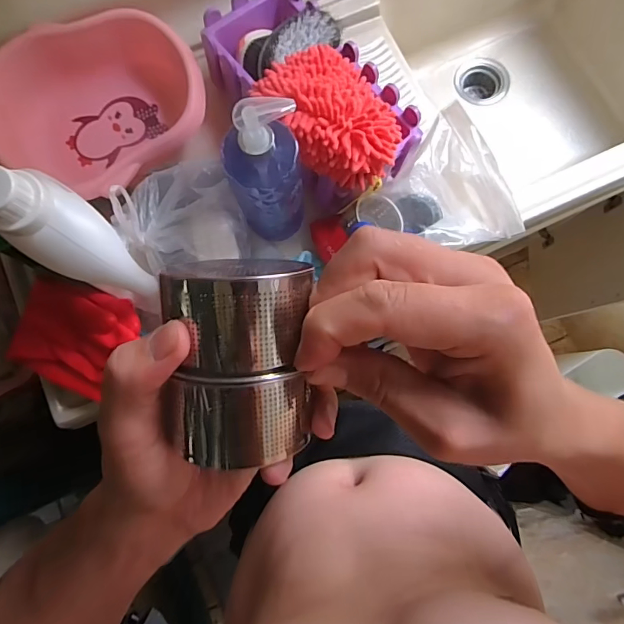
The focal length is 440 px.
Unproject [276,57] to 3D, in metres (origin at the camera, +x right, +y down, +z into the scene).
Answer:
(-0.047, -0.338, 0.582)

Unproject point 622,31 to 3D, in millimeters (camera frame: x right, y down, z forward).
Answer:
(576, -520, 815)

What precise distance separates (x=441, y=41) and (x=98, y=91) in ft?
2.284

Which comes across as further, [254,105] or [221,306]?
[254,105]

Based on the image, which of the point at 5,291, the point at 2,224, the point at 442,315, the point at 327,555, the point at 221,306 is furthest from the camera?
the point at 5,291

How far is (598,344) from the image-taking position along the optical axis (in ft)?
4.577

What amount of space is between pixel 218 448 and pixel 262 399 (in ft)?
0.095

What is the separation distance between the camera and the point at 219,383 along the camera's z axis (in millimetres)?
181

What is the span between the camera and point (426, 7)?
86.9 cm

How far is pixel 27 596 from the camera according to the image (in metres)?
0.262

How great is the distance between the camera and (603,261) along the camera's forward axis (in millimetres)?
1079

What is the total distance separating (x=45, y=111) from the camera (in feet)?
2.119

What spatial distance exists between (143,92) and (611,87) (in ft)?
2.884

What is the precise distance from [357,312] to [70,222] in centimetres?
40.5

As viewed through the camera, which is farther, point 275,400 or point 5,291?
point 5,291

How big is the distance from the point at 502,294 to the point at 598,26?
39.87 inches

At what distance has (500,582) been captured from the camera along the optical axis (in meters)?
0.399

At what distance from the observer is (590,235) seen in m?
1.131

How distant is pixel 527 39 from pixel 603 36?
13.3 cm

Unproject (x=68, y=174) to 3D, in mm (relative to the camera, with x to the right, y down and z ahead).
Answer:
(-358, -203, 646)

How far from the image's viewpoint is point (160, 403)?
0.608ft

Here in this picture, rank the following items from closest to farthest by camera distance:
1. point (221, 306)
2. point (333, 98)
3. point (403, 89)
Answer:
point (221, 306), point (333, 98), point (403, 89)

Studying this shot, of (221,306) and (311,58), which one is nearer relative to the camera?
(221,306)
